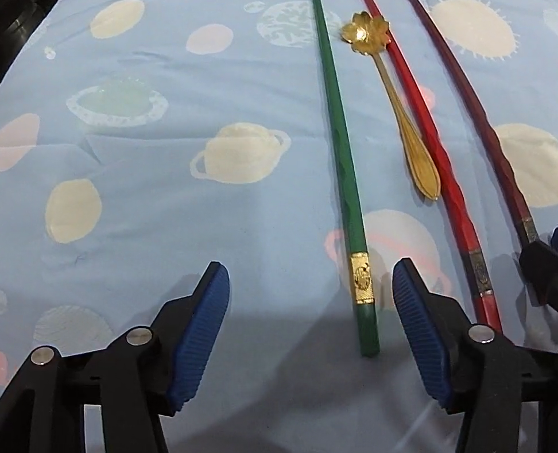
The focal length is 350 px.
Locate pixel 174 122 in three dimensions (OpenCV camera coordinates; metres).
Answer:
(-0.054, -0.051, 0.168)

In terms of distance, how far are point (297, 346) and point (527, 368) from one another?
0.082 meters

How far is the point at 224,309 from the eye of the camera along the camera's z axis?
118 millimetres

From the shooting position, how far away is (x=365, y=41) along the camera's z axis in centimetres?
17.6

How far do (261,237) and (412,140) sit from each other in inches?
3.27

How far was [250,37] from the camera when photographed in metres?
0.188

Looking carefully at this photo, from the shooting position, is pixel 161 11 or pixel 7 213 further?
pixel 161 11

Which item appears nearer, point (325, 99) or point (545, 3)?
point (325, 99)

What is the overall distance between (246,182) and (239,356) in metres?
0.073

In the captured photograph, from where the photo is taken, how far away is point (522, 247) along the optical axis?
13.1 cm

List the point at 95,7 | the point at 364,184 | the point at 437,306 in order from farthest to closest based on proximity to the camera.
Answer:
the point at 95,7
the point at 364,184
the point at 437,306

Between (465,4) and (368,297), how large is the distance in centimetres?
21.8

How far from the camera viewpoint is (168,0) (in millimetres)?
212

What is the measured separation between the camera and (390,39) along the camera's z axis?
0.177m

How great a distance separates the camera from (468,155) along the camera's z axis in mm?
149

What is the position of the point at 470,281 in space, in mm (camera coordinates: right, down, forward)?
(77, 25, 128)

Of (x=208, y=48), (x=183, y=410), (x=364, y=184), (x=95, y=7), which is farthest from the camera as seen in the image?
(x=95, y=7)

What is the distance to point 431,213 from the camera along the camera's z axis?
142 mm

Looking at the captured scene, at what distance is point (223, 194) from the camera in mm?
152

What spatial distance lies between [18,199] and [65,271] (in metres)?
0.059

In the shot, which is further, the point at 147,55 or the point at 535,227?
the point at 147,55

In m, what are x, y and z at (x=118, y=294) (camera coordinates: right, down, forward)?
(-0.068, 0.031, 0.139)
